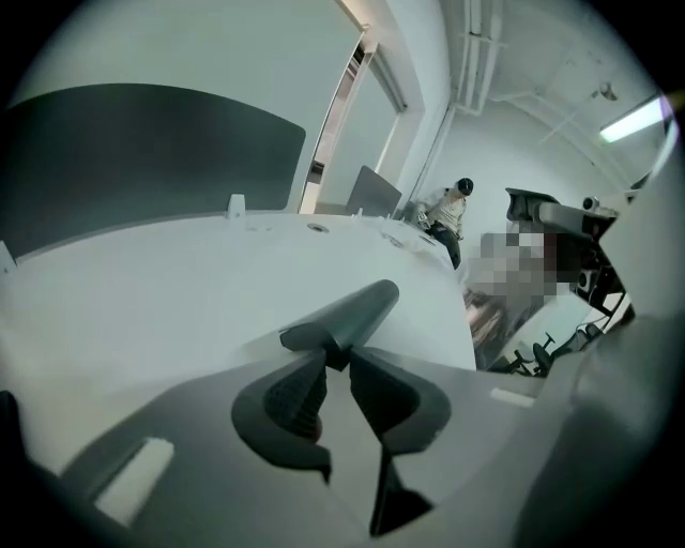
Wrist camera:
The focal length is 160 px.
Let me check the distance from the surface at (384, 167) to the surface at (255, 345). In metres, please. Digits only.

1.539

Looking at this photo, what's the depth of the surface at (384, 167) (metres)? Digits only.

1.231

Can you tell if the surface at (236, 284) is more than 0.29 metres away from the camera? Yes or no?

No.

